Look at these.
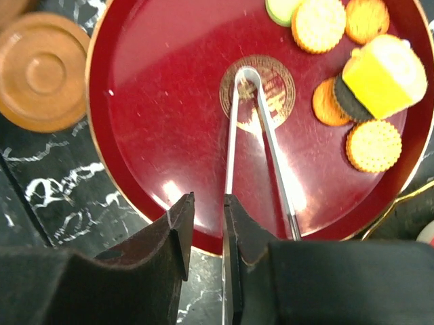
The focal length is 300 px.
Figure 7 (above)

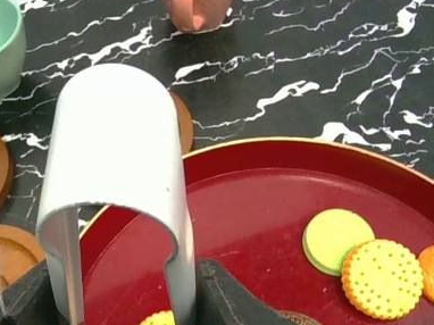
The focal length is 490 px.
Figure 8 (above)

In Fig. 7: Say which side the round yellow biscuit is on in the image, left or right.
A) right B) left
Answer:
A
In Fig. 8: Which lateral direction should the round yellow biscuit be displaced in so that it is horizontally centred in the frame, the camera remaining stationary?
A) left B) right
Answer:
A
